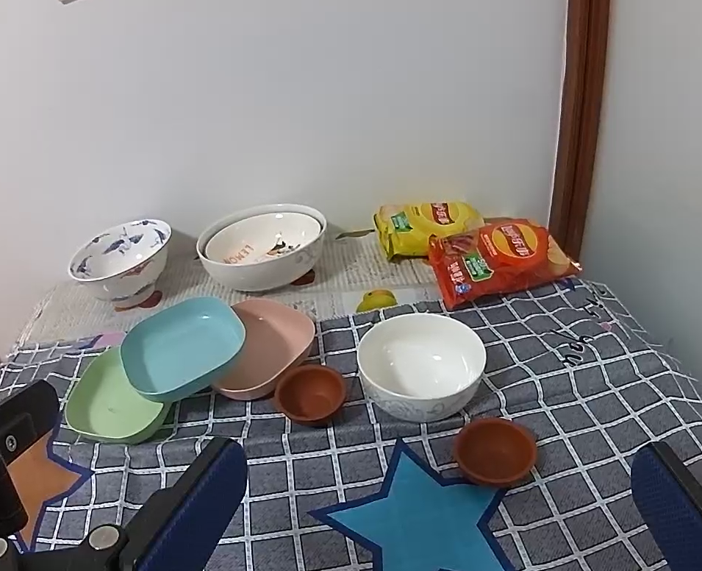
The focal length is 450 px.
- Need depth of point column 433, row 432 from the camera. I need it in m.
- 0.402 m.
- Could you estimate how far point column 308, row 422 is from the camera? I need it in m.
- 0.408 m.
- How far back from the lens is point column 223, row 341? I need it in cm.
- 48.9 cm.
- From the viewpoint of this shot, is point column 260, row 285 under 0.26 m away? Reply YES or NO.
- NO.
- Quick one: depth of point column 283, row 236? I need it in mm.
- 726 mm.
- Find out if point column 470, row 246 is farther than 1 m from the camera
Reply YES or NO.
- NO.
